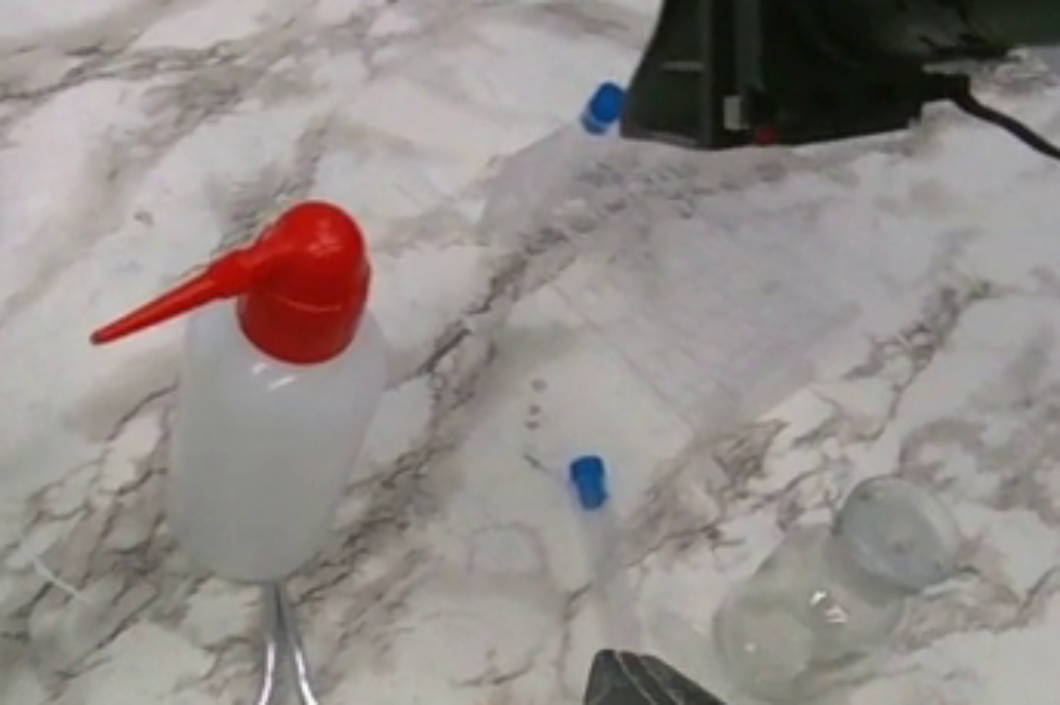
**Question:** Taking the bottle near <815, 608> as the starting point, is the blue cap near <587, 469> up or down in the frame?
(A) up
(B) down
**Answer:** (A)

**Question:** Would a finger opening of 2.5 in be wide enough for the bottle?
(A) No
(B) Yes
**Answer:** (B)

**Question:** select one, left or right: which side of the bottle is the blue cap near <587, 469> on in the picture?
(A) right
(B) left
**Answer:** (B)

